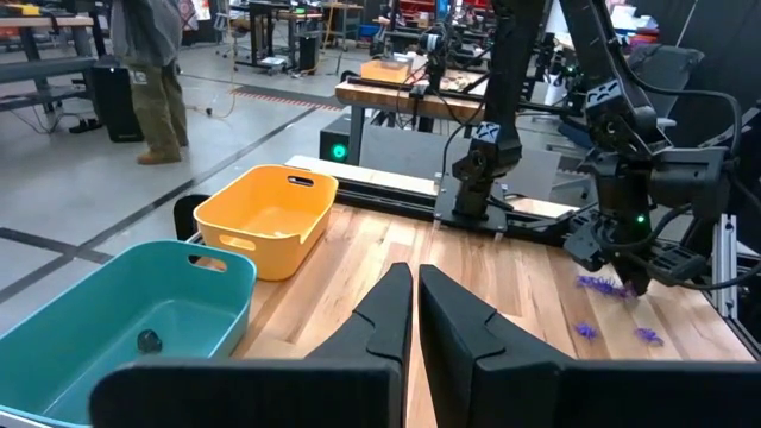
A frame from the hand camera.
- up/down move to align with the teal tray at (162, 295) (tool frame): down: 18.1cm
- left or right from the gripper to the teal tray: left
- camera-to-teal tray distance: 44.3cm
